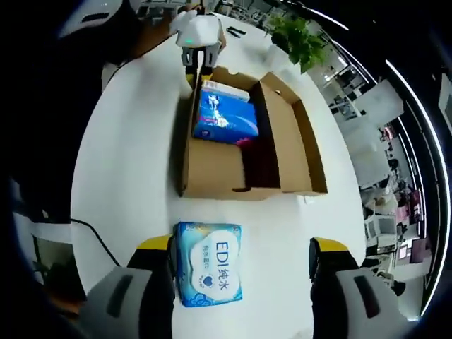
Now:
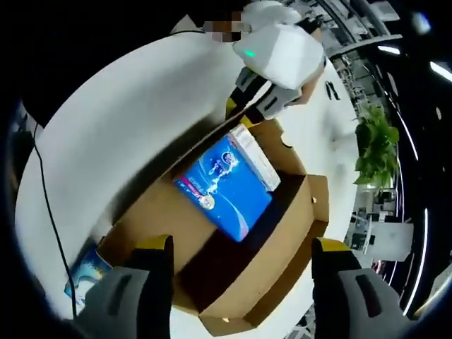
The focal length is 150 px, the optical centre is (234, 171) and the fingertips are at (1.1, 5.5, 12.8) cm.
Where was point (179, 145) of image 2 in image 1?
[181, 114]
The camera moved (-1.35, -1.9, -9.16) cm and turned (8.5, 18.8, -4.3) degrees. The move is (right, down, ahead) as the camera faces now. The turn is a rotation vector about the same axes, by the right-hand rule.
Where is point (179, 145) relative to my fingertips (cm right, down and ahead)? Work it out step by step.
Match in image 1: (181, 114)
Lens distortion: small
Without the rotation = (181, 114) rotated by (-8.5, -18.8, 4.3) degrees = (125, 124)
Shift in x = 125 - 179 = -54 px
Pixels from centre = 125 - 234 = -109 px
Depth = (focal length * move right - pixels from centre * move ahead) / shift = (150 * (-1.35) - (-109) * (-9.16)) / (-54) = (-202.5 - 998.44) / (-54) = -1200.94 / (-54) = 22.2 cm
Right of the camera ~ -8.8 cm
Down from the camera ~ -4.1 cm
From the fingertips = (right, down, depth) - fingertips = (-8.8, -4.1, 22.2) - (1.1, 5.5, 12.8) = (-9.9, -9.6, 9.4) cm
Would closing now pinch that exact spot? no
